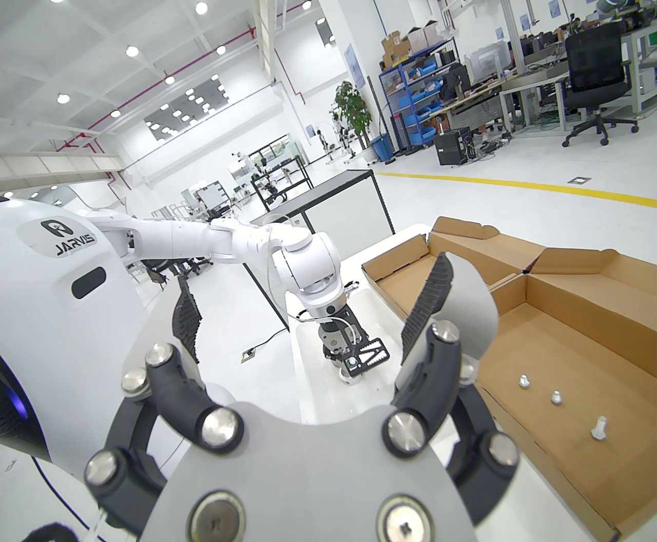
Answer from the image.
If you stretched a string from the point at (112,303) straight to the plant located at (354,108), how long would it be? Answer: Roughly 5.51 metres.
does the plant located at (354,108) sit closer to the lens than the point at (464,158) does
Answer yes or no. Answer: no
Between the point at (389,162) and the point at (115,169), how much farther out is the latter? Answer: Around 0.81 metres, I think.
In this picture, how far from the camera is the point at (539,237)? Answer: Somewhere near 1.57 metres.
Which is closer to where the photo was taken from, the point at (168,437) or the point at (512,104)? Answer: the point at (168,437)
